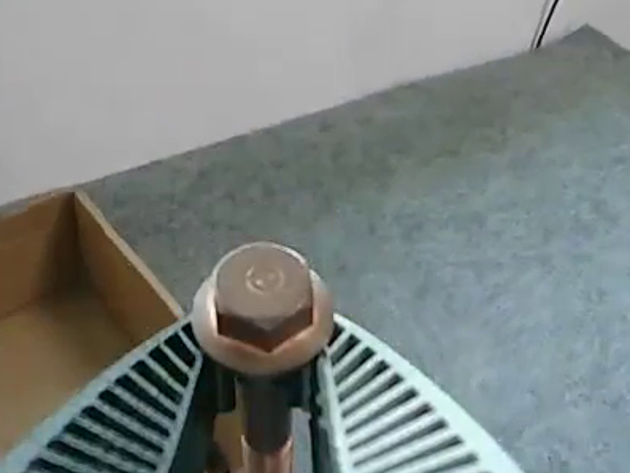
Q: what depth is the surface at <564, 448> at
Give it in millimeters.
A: 359 millimeters
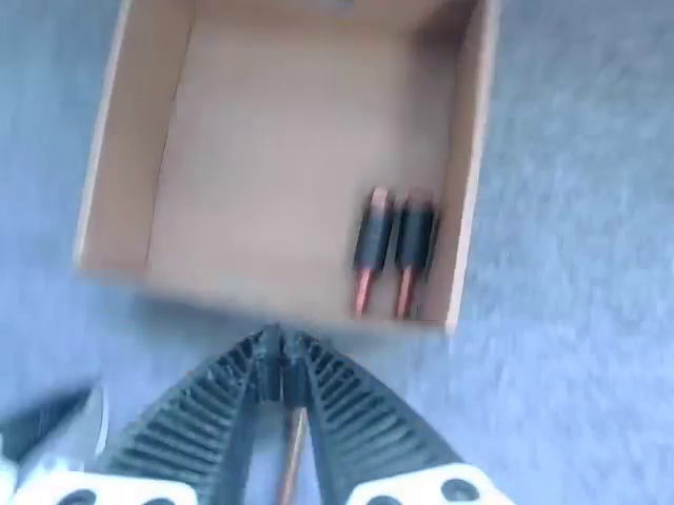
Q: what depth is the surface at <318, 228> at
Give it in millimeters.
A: 286 millimeters
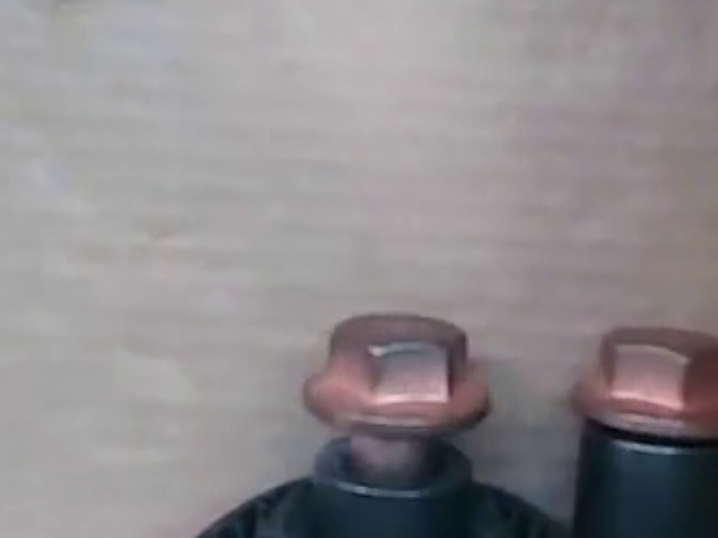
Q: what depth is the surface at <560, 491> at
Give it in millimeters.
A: 137 millimeters
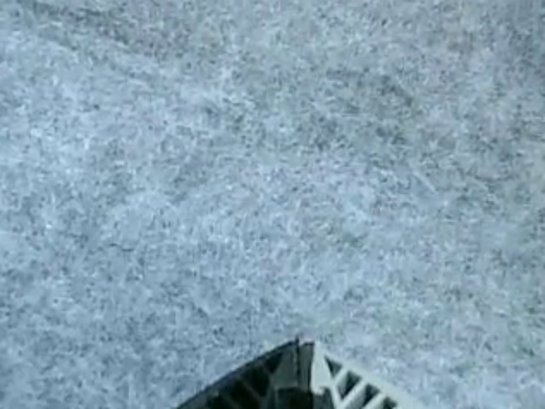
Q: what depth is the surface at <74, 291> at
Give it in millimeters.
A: 155 millimeters
